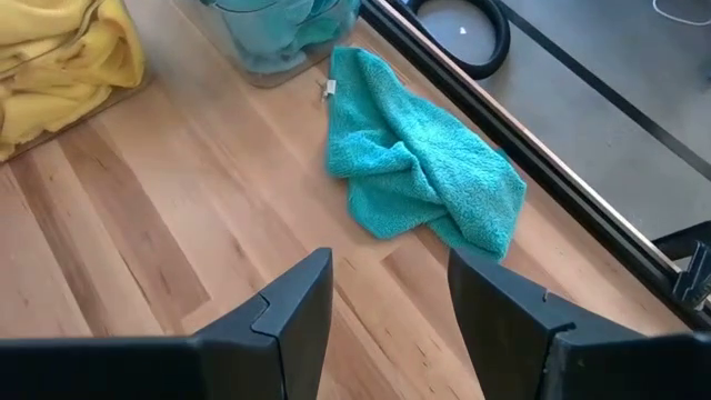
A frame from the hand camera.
nearer the camera, the point at (641, 367) or the point at (391, 177) = The point at (641, 367).
nearer the camera, the point at (129, 89) or the point at (438, 25) = The point at (129, 89).
nearer the camera, the point at (173, 67) or the point at (336, 167) = The point at (336, 167).
sensor-to-point at (92, 292) distance = 301mm.
range the point at (641, 367) to the point at (173, 67) = 471mm.
